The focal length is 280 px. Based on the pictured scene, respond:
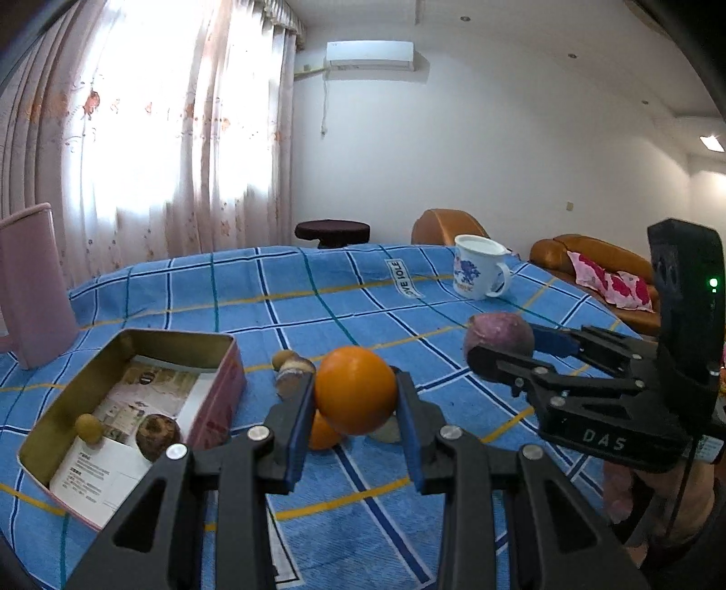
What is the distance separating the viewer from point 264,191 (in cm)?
195.0

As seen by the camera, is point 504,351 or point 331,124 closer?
point 504,351

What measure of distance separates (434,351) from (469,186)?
247.6 cm

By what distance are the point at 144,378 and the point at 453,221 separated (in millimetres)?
1538

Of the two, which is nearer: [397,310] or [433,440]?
[433,440]

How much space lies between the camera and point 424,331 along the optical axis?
347mm

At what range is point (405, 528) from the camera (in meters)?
0.127

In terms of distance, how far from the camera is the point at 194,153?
107.1 centimetres

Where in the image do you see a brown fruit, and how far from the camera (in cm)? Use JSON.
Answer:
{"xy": [157, 430], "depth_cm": 14.9}

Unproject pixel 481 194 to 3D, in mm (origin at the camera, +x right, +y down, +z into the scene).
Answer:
(1188, -1090, 2250)

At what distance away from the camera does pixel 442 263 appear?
526 mm

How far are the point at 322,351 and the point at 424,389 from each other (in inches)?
4.55

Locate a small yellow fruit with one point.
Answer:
[88, 428]

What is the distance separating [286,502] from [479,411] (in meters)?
0.177

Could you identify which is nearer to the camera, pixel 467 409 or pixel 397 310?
pixel 467 409

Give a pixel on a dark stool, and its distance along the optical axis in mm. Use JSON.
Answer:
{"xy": [331, 231], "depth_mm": 2023}

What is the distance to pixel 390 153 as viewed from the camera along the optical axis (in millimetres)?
2219

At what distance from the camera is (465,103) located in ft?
6.217

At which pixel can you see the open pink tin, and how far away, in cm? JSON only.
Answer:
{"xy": [218, 400], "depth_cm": 17.6}

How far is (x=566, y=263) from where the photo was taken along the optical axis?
191.9 centimetres

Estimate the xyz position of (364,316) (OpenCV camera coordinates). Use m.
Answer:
(0.012, 0.008, 0.378)
